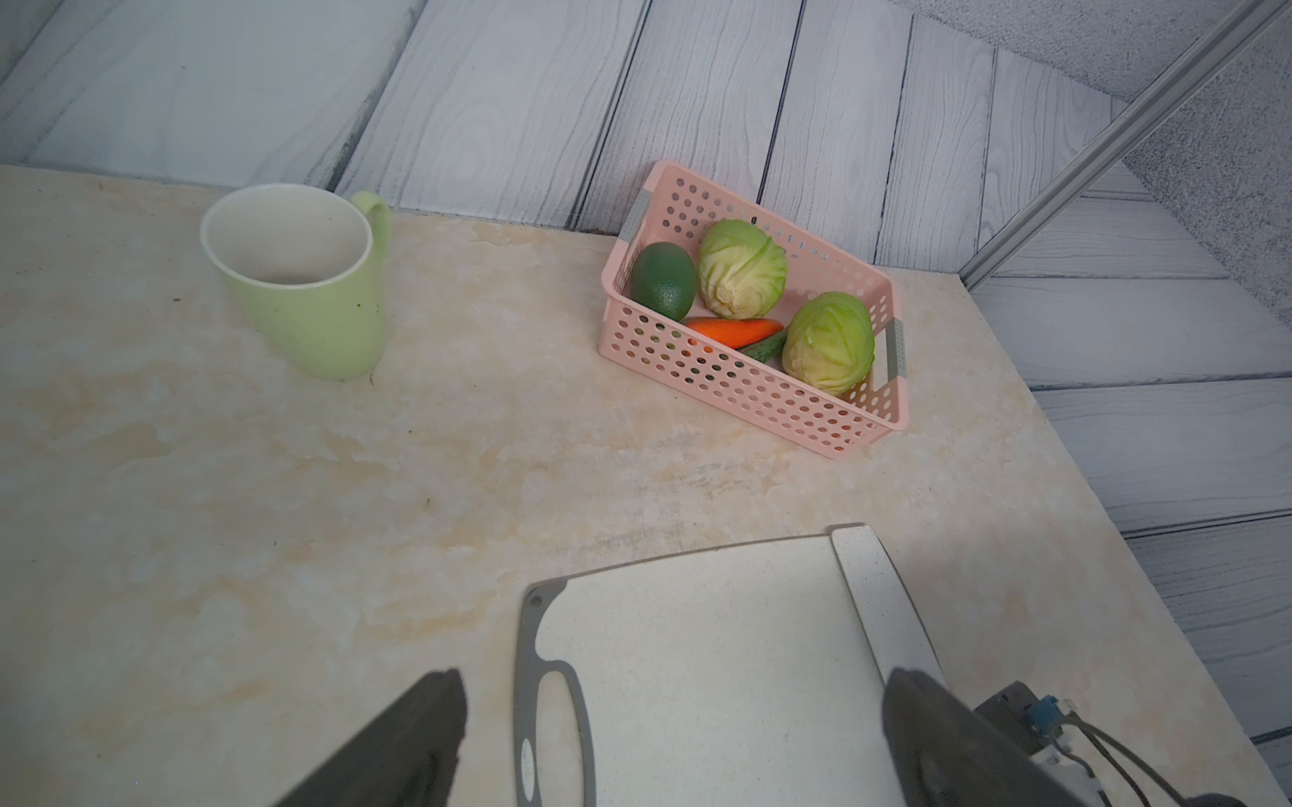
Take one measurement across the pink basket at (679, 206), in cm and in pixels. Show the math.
Physical span ≈ 20.5 cm
Edges: (725, 410), (807, 233)
Span in the image = √((807 − 725)² + (410 − 233)²) = 195 px
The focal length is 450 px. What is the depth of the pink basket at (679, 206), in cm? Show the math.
Depth = focal length × physical span / span in the image = 450 × 20.5 / 195 = 47.3 cm
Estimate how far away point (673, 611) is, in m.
0.333
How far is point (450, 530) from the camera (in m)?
0.309
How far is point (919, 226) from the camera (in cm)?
63.8
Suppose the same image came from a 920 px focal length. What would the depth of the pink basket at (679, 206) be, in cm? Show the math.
Depth = focal length × physical span / span in the image = 920 × 20.5 / 195 = 96.7 cm
